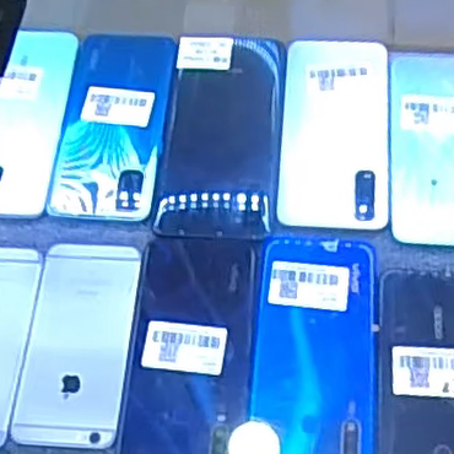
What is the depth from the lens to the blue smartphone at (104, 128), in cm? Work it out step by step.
Opposite edges: (127, 35), (98, 219)
Real size across the view: about 13.7 cm
Size in the image = sqrt((127 - 98)^2 + (219 - 35)^2) = 186 px
Focal length: about 820 px
Distance = focal length * real size / size in the image = 820 * 13.7 / 186 = 60.4 cm
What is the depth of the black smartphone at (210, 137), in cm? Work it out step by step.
Opposite edges: (233, 37), (210, 237)
Real size across the view: about 14.6 cm
Size in the image = sqrt((233 - 210)^2 + (237 - 37)^2) = 201 px
Distance = focal length * real size / size in the image = 820 * 14.6 / 201 = 59.6 cm
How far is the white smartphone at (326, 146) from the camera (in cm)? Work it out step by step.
Opposite edges: (336, 41), (332, 228)
Real size across the view: about 13.5 cm
Size in the image = sqrt((336 - 332)^2 + (228 - 41)^2) = 187 px
Distance = focal length * real size / size in the image = 820 * 13.5 / 187 = 59.2 cm
